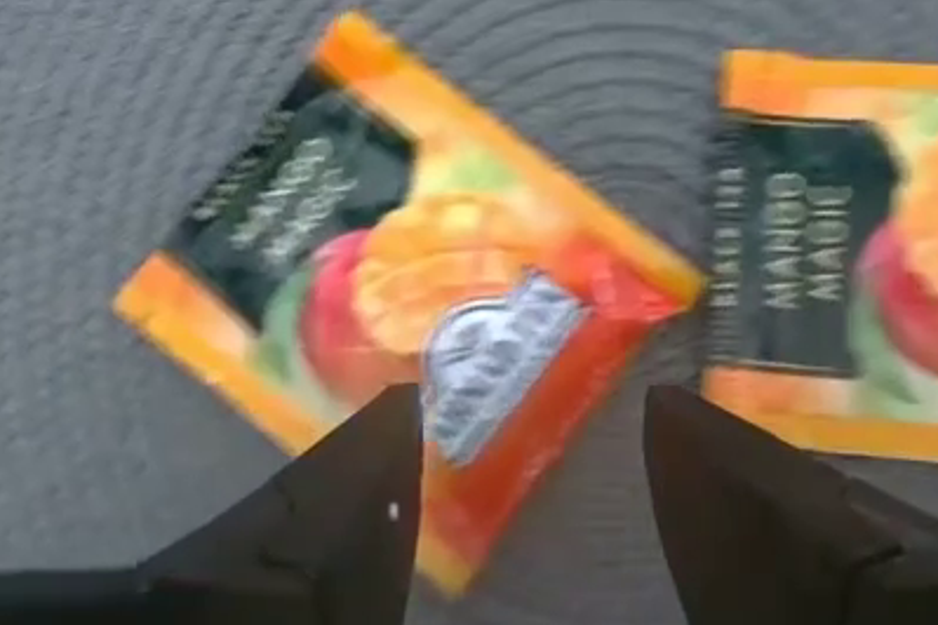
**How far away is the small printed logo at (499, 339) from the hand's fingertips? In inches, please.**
The straight-line distance between the gripper tips and the small printed logo at (499, 339) is 0.7 inches.

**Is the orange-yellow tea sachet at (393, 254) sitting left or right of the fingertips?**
In the photo, the orange-yellow tea sachet at (393, 254) is found to the left of the gripper.

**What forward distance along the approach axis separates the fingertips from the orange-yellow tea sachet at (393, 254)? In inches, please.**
In the pointing direction, the distance still to close between the jaws and the orange-yellow tea sachet at (393, 254) is 1.0 inches.

